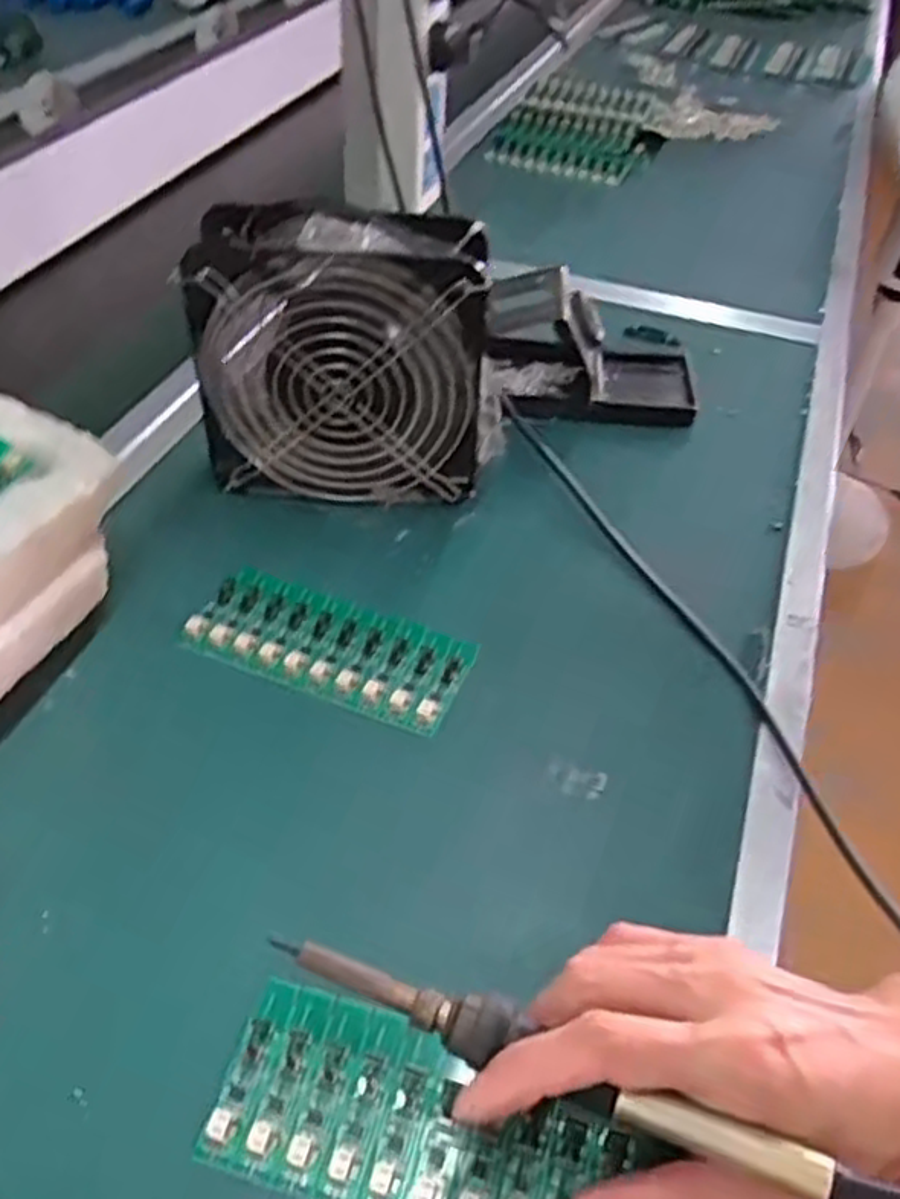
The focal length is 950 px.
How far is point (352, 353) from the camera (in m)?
0.493
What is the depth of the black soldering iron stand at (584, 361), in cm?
62.3
